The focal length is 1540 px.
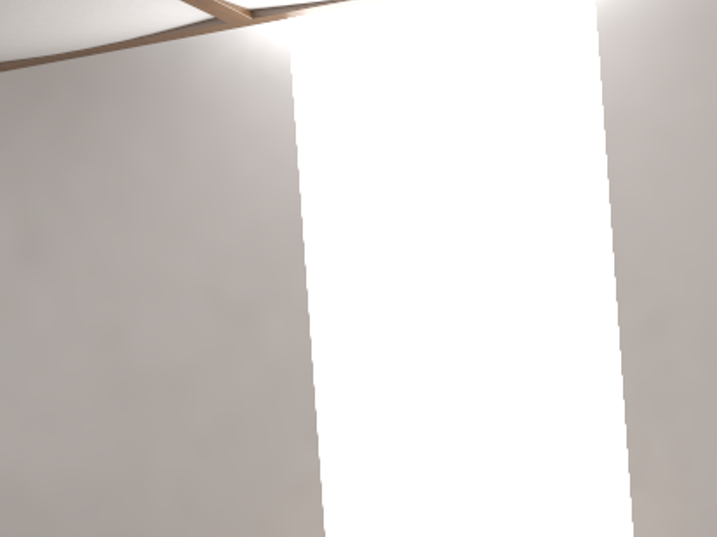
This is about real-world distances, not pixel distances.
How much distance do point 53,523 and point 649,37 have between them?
3150 millimetres

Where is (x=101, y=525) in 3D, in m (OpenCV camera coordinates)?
(-1.10, 1.11, 6.53)

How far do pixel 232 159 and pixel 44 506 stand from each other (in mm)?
1732

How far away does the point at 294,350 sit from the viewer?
20.7 feet

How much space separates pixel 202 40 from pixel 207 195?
0.64 m

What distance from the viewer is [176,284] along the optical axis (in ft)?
21.2

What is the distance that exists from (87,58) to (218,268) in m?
1.10

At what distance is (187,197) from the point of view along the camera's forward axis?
6477mm

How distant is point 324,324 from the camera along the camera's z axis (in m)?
6.44

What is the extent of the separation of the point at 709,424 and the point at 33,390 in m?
2.82

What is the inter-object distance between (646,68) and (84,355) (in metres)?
2.56

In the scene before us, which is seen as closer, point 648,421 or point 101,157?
point 648,421

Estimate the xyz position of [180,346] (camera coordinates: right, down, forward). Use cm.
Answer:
(-75, 33, 645)

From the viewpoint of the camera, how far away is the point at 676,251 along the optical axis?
585cm

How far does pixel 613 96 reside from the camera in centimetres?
595

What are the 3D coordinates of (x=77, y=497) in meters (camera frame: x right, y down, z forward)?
(-1.21, 0.99, 6.58)

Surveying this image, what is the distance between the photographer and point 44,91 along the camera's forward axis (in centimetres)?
671

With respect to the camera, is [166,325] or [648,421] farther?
[166,325]

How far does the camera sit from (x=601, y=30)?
19.6 feet

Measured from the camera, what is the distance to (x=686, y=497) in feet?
19.0
